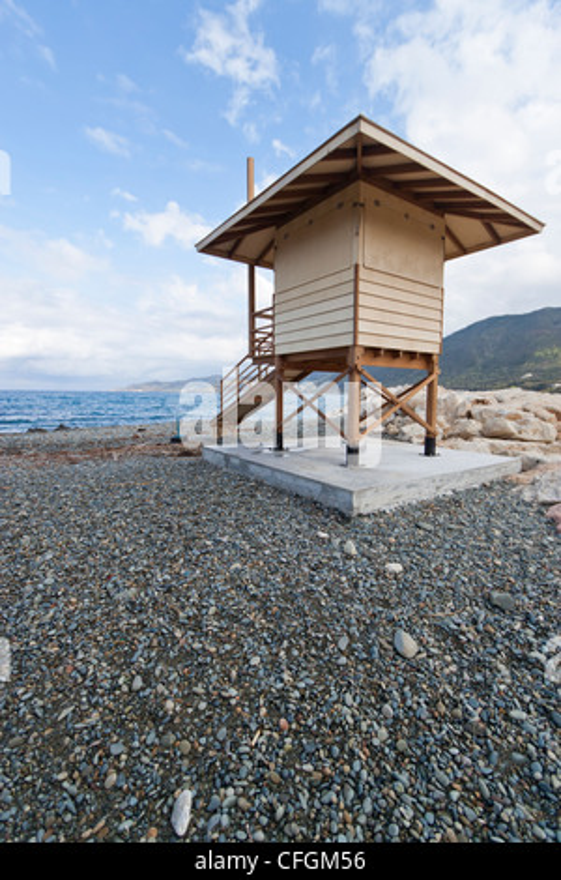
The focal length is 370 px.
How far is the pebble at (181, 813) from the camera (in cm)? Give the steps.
Opposite edges: (186, 789), (178, 837)
True size ≈ 28.7 cm
Size in the image = √((186 − 178)² + (837 − 789)²) = 49 px
Distance = focal length × true size / size in the image = 370 × 28.7 / 49 = 216.7 cm
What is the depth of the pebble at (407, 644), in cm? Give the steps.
Opposite edges: (405, 631), (405, 659)
True size ≈ 25.0 cm
Size in the image = 659 − 631 = 28 px
Distance = focal length × true size / size in the image = 370 × 25.0 / 28 = 330.4 cm
